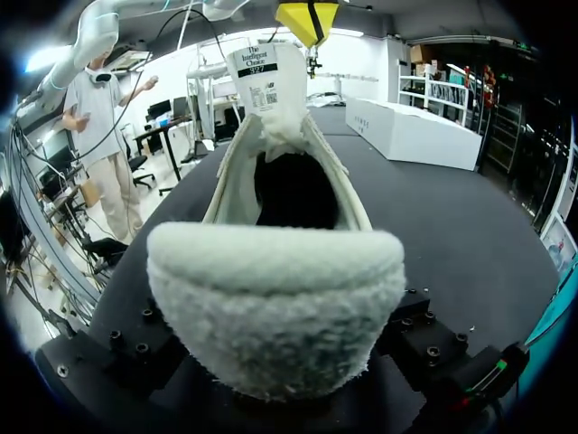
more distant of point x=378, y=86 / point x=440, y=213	point x=378, y=86
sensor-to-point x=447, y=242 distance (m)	0.156
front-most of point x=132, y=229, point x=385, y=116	point x=385, y=116
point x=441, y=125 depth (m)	0.270
